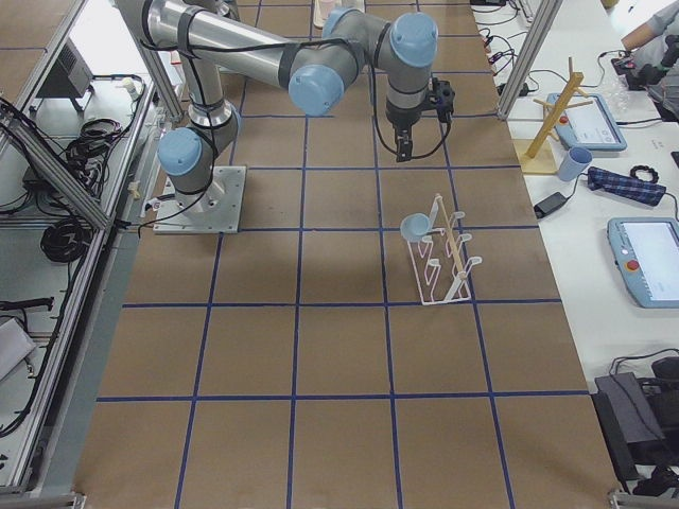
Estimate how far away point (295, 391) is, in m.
0.951
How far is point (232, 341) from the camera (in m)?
1.012
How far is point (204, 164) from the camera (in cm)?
106.9
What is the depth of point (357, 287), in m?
1.087
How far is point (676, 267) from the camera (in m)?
1.164
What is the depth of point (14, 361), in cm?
158.9
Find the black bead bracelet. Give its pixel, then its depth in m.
(634, 169), 1.382 m
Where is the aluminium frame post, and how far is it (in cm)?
(532, 51), 118.2 cm
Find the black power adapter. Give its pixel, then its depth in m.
(555, 200), 1.295 m
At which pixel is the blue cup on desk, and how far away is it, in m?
(576, 159), 1.295 m
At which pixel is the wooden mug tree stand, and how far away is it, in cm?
(539, 153), 140.0 cm
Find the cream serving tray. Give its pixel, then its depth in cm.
(319, 20), 170.4 cm
